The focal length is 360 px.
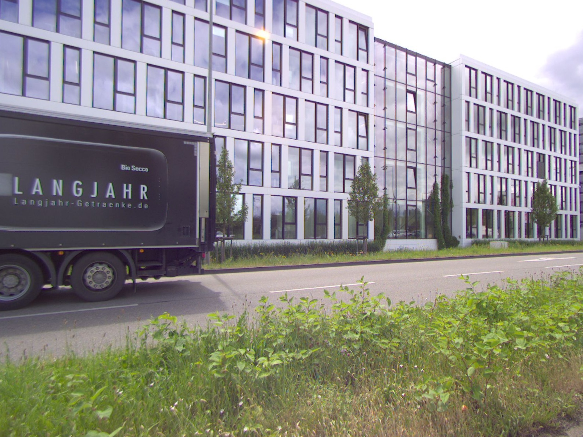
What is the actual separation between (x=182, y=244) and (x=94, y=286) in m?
2.37

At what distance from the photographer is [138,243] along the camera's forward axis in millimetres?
7448

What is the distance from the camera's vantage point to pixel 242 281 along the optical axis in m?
9.25

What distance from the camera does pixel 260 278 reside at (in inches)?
377

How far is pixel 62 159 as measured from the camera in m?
6.80

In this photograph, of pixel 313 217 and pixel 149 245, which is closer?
pixel 149 245

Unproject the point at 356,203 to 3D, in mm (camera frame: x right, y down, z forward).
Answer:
(4418, -993, 24180)

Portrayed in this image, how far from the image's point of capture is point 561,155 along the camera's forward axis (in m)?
45.8

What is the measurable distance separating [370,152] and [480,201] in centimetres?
1554

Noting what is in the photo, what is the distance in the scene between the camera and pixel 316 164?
27.3m

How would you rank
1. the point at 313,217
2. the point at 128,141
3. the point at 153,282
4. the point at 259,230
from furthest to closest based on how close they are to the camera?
the point at 313,217, the point at 259,230, the point at 153,282, the point at 128,141

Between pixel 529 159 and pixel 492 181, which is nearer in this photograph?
pixel 492 181

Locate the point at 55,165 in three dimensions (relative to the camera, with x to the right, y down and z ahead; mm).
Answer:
(-4241, -925, 6742)

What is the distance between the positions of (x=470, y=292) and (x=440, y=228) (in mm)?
30299

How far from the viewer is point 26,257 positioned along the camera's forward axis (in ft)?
23.4

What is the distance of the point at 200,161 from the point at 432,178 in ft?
105

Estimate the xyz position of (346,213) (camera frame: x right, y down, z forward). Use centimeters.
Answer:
(443, -36, 2862)

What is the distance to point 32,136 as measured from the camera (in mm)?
6515

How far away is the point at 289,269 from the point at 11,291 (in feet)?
22.5

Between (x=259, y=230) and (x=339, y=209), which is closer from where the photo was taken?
(x=259, y=230)

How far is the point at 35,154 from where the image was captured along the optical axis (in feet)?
21.8

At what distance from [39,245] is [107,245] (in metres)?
1.06

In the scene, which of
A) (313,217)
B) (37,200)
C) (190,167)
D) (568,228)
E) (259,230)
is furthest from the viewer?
(568,228)
